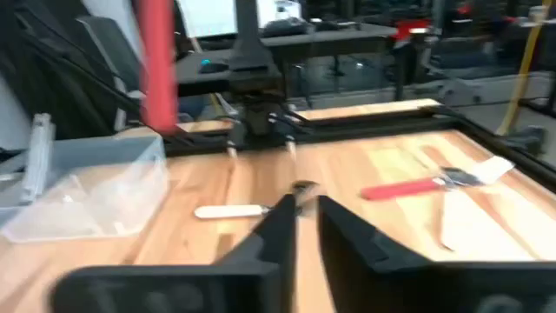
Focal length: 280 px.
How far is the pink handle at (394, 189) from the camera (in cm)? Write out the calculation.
Actual size ≈ 10.4 cm
Endpoints: (361, 195), (438, 183)
Apparent size = √((438 − 361)² + (195 − 183)²) = 78 px
Depth = focal length × actual size / apparent size = 280 × 10.4 / 78 = 37.3 cm
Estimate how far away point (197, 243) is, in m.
0.323
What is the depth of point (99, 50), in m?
1.692
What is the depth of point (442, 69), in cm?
302.3
